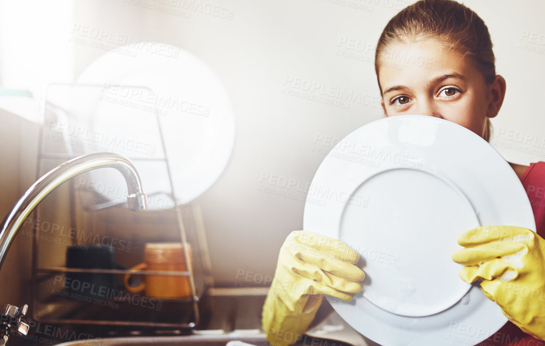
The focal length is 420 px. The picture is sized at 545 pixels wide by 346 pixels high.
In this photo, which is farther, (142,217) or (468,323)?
(142,217)

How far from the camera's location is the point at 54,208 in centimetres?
102

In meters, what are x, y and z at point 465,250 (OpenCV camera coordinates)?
(0.30, 0.12, 0.60)

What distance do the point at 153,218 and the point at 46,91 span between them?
376 millimetres

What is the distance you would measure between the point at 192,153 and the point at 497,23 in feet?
2.51

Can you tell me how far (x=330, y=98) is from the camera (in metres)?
0.99

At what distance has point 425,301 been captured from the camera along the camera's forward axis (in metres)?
0.65

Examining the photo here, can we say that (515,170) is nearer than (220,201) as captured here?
Yes

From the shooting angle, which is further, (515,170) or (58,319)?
(58,319)

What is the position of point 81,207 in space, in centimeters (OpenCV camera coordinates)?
(-46, 9, 109)

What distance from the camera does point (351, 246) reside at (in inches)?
27.4

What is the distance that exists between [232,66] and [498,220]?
0.71m

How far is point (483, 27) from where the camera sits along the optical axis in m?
0.82

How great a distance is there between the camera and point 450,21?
80cm

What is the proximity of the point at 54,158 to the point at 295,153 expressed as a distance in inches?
20.7

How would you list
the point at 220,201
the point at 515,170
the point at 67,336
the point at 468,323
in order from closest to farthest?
the point at 468,323 → the point at 515,170 → the point at 67,336 → the point at 220,201

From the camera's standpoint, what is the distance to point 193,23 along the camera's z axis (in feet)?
3.46

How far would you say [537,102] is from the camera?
863 millimetres

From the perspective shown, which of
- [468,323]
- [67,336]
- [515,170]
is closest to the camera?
[468,323]

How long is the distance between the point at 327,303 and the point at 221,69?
0.62 metres

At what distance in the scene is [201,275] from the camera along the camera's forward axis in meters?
1.09

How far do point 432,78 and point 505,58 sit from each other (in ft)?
0.84

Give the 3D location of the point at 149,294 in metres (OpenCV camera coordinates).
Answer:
(-0.29, 0.29, 1.02)
